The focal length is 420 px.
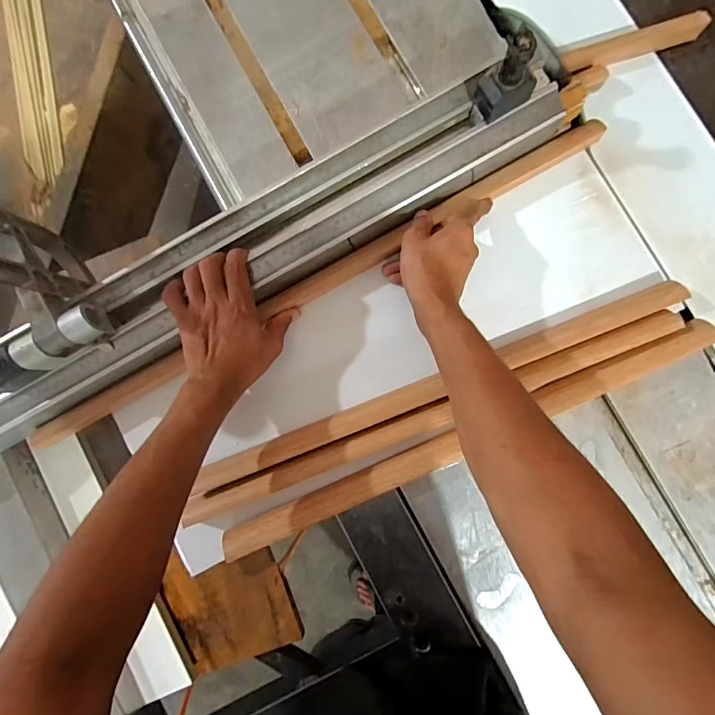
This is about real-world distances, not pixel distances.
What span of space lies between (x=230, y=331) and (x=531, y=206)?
35.1cm

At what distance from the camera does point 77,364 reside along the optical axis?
1.421 ft

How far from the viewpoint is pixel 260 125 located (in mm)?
504

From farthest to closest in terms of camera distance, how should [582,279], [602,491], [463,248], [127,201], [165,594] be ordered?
[127,201] > [165,594] > [582,279] > [463,248] > [602,491]

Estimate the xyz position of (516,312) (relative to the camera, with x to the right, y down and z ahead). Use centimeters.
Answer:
(17.3, -4.9, 45.9)

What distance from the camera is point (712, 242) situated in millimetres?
458

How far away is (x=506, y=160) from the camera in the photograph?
0.452m

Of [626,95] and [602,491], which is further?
[626,95]

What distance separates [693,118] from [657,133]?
0.139 ft

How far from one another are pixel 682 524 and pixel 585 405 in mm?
158

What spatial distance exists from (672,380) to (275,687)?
0.589 metres

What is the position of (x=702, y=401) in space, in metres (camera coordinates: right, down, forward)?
(0.367, 0.046, 0.448)

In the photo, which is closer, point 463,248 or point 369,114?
point 463,248

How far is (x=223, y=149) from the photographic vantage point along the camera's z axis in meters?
0.504

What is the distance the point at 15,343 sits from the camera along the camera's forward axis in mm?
395

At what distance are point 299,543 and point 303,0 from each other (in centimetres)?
127.7

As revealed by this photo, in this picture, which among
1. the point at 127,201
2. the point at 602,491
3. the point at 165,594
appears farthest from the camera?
the point at 127,201

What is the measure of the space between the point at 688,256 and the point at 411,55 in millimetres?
387

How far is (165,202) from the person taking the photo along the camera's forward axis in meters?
1.253

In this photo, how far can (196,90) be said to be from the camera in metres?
0.514

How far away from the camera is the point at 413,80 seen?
1.638 ft

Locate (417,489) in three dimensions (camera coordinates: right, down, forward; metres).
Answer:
(0.066, 0.145, 0.463)

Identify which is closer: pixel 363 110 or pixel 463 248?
pixel 463 248
